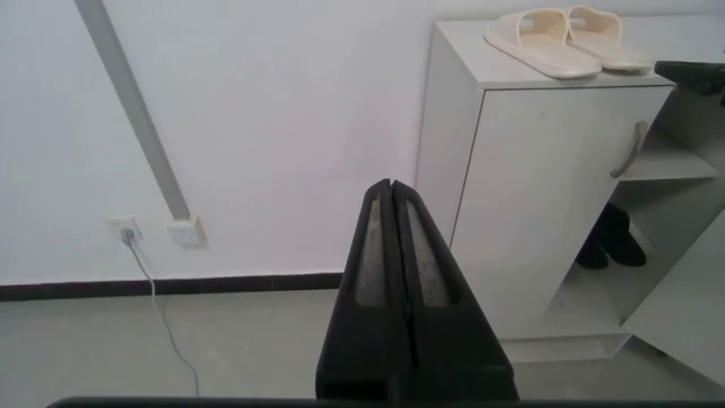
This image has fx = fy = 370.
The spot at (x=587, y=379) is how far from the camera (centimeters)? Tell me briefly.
Approximately 87.9 cm.
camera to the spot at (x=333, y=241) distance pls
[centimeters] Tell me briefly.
90.8 cm from the camera.
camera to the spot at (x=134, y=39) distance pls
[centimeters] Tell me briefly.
Somewhere near 58.7 cm.
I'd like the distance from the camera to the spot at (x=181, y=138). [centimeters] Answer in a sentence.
That's 70.2 cm.
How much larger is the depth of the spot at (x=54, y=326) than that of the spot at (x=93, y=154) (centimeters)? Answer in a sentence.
The spot at (x=54, y=326) is farther by 20.9 cm.
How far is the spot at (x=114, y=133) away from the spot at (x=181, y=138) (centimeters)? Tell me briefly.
Close to 12.0 cm.
